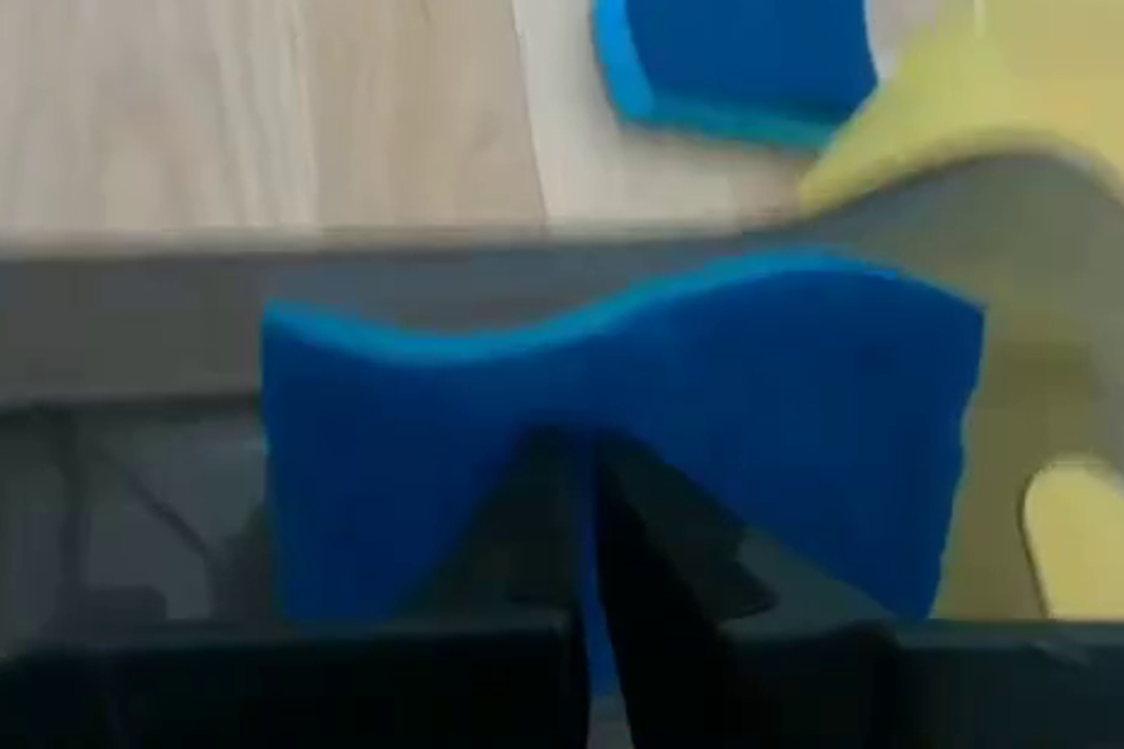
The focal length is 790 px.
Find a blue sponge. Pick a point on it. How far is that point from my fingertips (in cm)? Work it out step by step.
Where the fingertips would meet: pixel (588, 459), depth ≈ 10.9 cm
Blue sponge: pixel (733, 39), depth ≈ 17.5 cm
Ahead = object depth - fingertip depth = 17.5 - 10.9 = 6.6 cm
Right of the fingertips ≈ 3.9 cm
Down from the fingertips ≈ -8.3 cm
Distance = √(ahead² + right² + down²) = √(6.6² + 3.9² + (-8.3)²) = 11.3 cm
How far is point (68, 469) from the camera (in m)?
0.138
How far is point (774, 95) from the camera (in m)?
0.174
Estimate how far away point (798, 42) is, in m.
0.179
